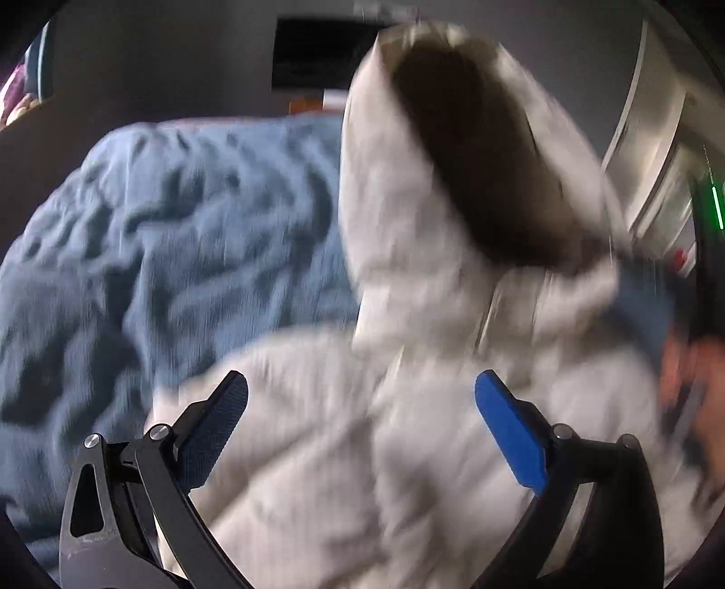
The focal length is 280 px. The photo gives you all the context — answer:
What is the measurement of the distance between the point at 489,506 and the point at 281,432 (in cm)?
13.9

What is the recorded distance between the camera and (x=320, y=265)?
0.998 ft

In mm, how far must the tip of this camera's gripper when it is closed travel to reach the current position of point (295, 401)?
70

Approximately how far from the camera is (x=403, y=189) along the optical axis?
194mm

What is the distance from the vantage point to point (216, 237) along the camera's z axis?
0.294 meters

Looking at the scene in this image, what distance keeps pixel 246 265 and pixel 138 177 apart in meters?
0.297

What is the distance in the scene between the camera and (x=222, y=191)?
34.0cm

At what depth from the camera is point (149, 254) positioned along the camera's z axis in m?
0.247

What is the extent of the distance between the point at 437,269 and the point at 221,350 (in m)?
0.194

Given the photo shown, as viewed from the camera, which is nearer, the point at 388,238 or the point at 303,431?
the point at 303,431

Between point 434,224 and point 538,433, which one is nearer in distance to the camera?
point 538,433

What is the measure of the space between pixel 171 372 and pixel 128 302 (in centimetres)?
10.6

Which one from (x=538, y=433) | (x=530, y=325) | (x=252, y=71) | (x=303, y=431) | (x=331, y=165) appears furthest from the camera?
(x=252, y=71)

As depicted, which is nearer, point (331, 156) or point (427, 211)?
point (427, 211)

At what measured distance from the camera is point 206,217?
12.32 inches

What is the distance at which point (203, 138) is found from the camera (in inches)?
17.56

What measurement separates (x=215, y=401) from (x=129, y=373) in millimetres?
179

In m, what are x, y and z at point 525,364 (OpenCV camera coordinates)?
(0.157, 0.064, 0.230)

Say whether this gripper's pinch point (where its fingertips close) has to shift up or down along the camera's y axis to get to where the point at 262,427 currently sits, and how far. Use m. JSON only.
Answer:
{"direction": "down", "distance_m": 0.049}

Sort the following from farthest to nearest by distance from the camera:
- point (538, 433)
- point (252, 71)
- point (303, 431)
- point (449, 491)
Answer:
point (252, 71)
point (303, 431)
point (449, 491)
point (538, 433)

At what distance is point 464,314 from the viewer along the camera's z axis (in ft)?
0.697

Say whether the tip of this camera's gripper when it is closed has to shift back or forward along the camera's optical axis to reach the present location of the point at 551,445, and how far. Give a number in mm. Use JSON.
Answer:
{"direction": "back", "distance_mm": 72}

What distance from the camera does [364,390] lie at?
18.9 cm

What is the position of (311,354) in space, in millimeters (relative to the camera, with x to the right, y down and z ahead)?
(-38, 42, 200)

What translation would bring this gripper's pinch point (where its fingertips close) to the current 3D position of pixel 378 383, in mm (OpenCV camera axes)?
(12, 28, 65)

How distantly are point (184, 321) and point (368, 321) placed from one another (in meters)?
0.174

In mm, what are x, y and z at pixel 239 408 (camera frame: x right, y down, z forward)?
(-51, 46, 100)
